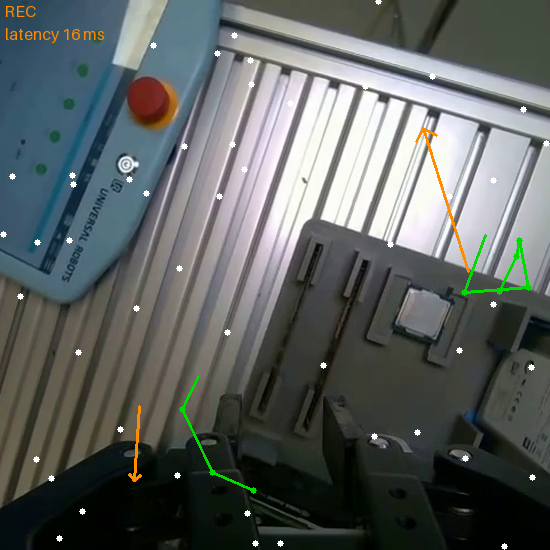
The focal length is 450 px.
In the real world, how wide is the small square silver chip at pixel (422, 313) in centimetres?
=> 3.4 centimeters
